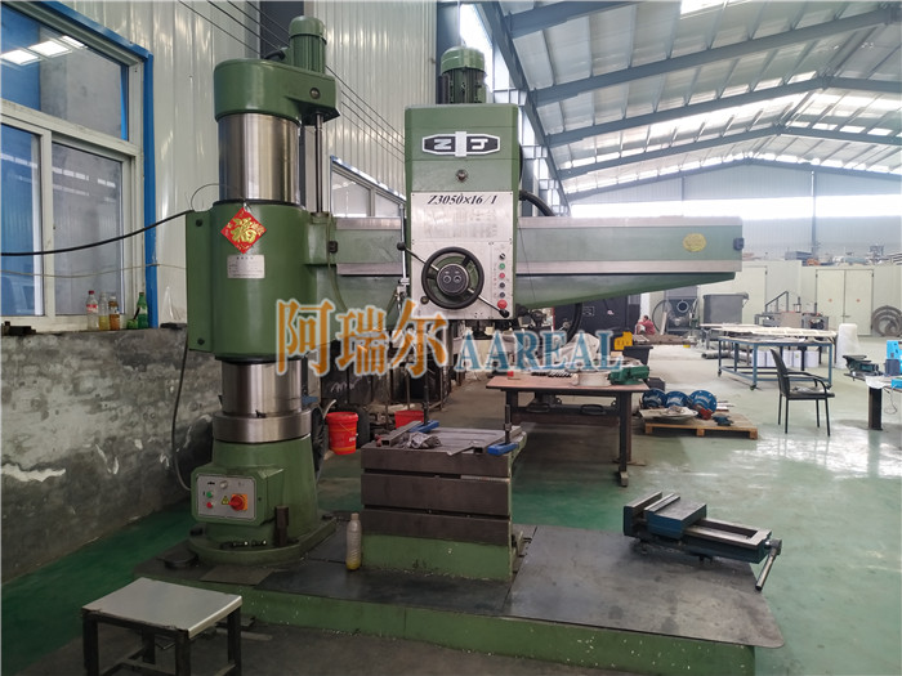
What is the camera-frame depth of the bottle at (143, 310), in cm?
386.7
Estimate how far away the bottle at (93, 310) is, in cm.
348.3
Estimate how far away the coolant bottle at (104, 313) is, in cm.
356.5
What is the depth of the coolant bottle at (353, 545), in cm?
271.0
